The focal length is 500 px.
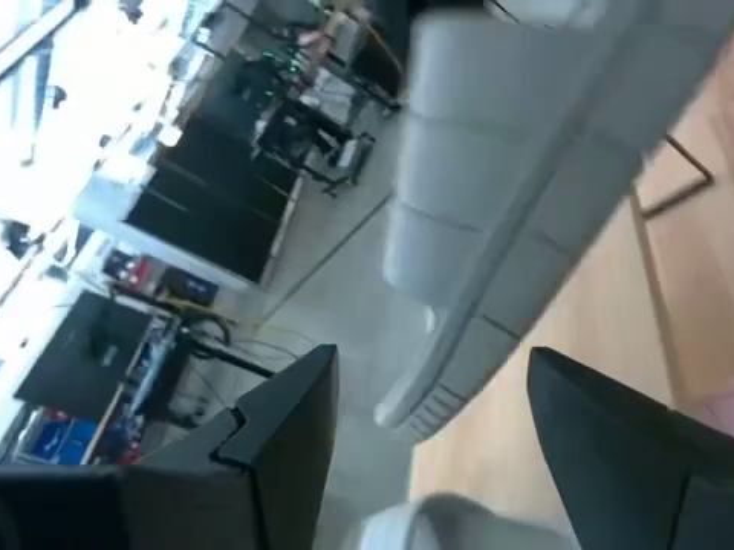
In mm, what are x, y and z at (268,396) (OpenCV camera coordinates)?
(-15, 19, 79)

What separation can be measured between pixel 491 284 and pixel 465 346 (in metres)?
0.020

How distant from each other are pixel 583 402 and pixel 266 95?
479.3 centimetres

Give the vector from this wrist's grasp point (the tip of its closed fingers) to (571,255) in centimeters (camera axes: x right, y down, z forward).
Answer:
(3.8, -2.5, 1.8)

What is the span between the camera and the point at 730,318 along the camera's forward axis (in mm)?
349

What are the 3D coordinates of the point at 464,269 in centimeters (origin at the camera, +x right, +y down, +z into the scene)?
(2.7, -0.1, 13.8)

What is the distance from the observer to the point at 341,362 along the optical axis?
3.125 meters

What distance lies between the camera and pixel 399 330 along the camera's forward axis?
2656 mm

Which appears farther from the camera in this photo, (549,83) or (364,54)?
(364,54)

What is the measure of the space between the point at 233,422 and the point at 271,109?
4715mm

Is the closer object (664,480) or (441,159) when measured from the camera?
(664,480)

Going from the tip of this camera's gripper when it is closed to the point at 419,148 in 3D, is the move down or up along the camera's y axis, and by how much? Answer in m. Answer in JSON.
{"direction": "up", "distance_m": 0.056}

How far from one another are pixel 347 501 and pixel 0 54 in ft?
9.936

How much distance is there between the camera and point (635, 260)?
263mm

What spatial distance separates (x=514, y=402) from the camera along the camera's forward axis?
295 mm

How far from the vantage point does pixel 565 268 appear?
12.8cm

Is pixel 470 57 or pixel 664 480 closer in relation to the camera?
pixel 664 480

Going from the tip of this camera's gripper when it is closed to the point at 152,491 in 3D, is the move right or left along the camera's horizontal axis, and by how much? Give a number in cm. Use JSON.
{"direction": "left", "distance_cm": 3.1}

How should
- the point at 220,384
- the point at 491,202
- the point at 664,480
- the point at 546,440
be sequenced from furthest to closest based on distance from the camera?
the point at 220,384 > the point at 491,202 > the point at 546,440 > the point at 664,480

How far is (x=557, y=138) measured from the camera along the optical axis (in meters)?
0.120

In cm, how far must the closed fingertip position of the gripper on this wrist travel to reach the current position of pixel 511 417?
20.8

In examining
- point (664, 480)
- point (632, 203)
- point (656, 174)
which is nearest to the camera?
point (664, 480)

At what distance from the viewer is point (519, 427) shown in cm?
28.4

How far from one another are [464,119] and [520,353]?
214mm

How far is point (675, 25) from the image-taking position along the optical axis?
10.7 centimetres

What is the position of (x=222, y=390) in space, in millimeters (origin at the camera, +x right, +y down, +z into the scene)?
(-996, 801, 3471)

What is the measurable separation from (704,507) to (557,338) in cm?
24.7
